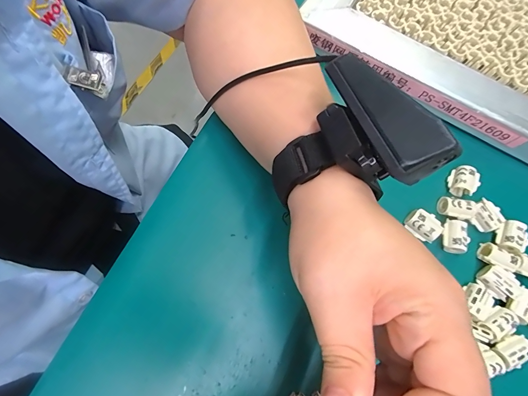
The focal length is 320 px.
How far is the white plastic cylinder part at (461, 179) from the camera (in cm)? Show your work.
Edges: (446, 181), (480, 181)
Real span ≈ 2.7 cm
Span in pixels = 480 − 446 = 34 px
Distance from the camera = focal length × real span ÷ span in pixels = 320 × 2.7 ÷ 34 = 25.4 cm
